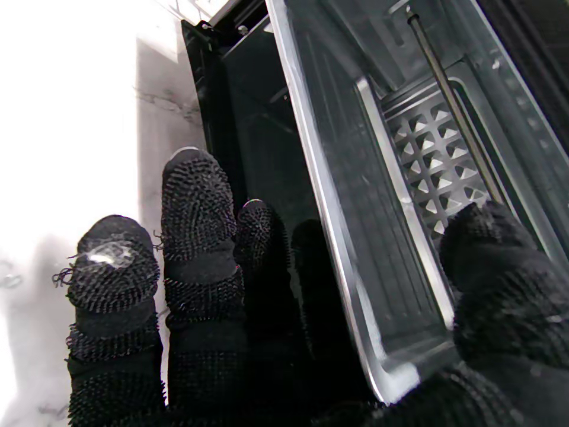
pixel x=236, y=181 camera distance: 201 mm
pixel x=500, y=292 z distance from camera: 61 mm
distance to pixel x=12, y=20 minus distance to pixel x=137, y=354: 77 mm
